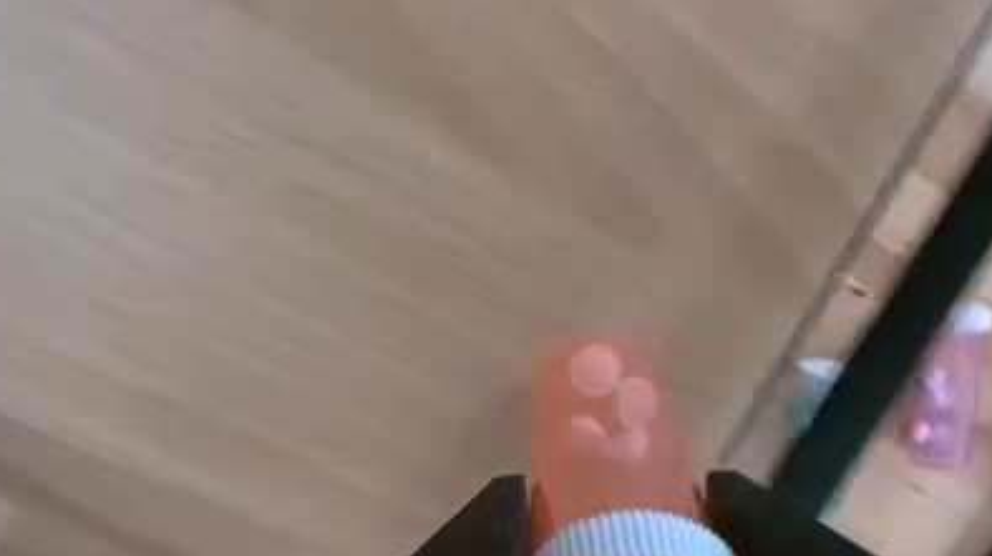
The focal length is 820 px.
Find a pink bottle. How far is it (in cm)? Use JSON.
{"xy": [942, 403], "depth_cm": 32.3}
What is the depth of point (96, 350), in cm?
13.0
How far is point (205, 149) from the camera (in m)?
0.125
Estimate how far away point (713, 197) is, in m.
0.136
